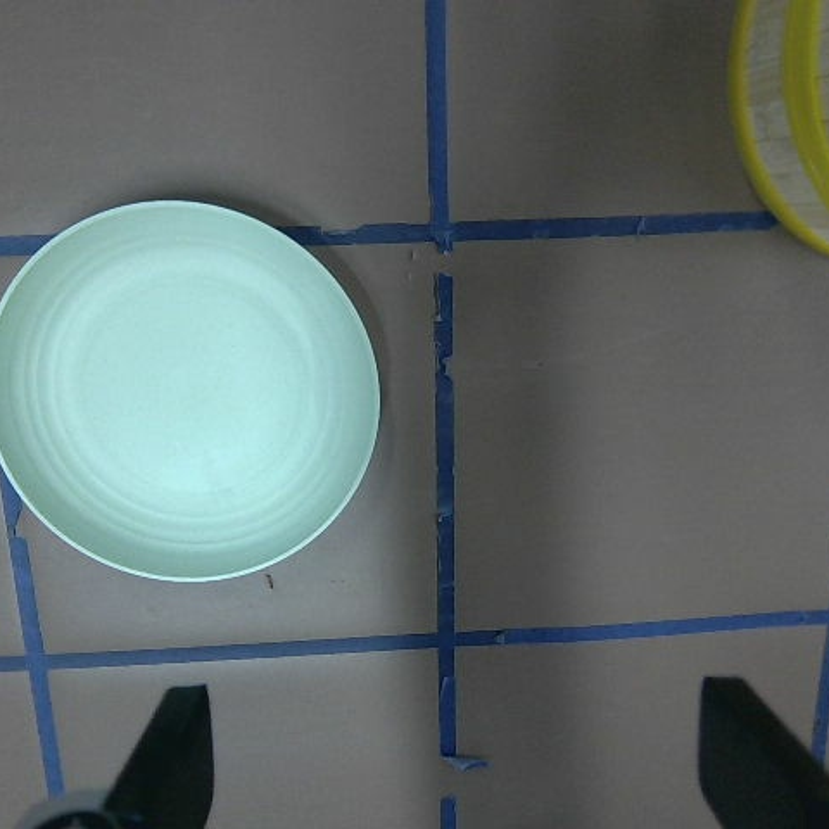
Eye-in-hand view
### how far is the green plate at (182, 380) off the gripper line vertically in the hand cam
Options: up 4.7cm | down 4.7cm
up 4.7cm

### How far in the gripper's pointing direction does the green plate at (182, 380) lie beyond the fingertips?
Options: 50.0cm | 27.3cm
27.3cm

### You're trying to reach the green plate at (182, 380). Move left or right?
Options: right | left
left

